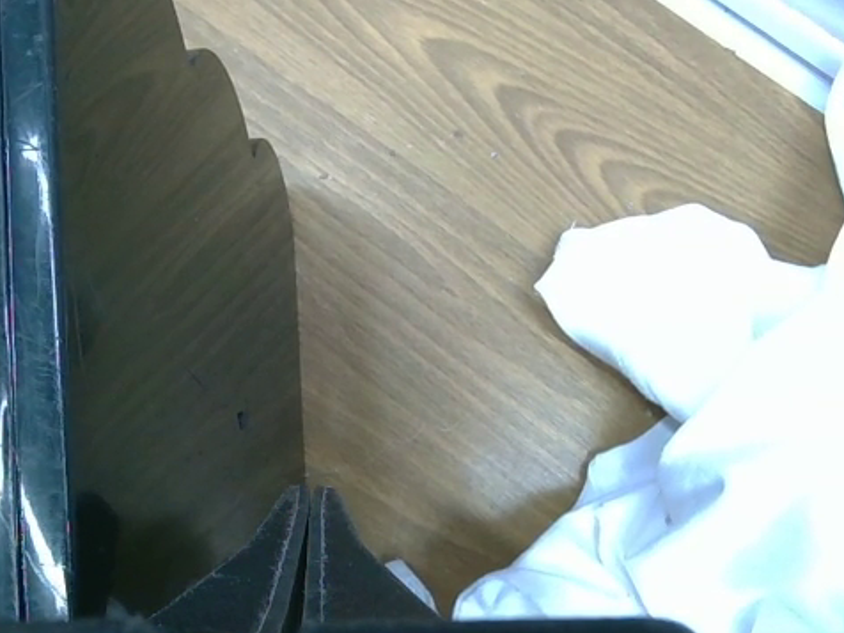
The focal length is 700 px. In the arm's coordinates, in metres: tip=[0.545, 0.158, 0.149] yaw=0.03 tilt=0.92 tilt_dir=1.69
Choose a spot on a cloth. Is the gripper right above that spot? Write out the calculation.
Cloth: at (743, 523)
Where the gripper would land: (365, 475)
Gap right in the image: about 0.114 m
Gap up in the image: about -0.011 m
Image right, in the arm's axes = (cos(yaw), sin(yaw)) = (cos(0.03), sin(0.03)) = (1.000, 0.030)
Image up, in the arm's axes = (-sin(yaw), cos(yaw)) = (-0.030, 1.000)
Move = gap right * image right + gap up * image up = 0.114 * (1.000, 0.030) + (-0.011) * (-0.030, 1.000) = (0.114, -0.008) m
Target = tip + move = (0.545, 0.158) + (0.114, -0.008) = (0.659, 0.150) m
Length of the move = sqrt(0.114^2 + (-0.008)^2) = 0.114 m
Lined up (within 0.02 m)? 0.114 >= 0.02, so no
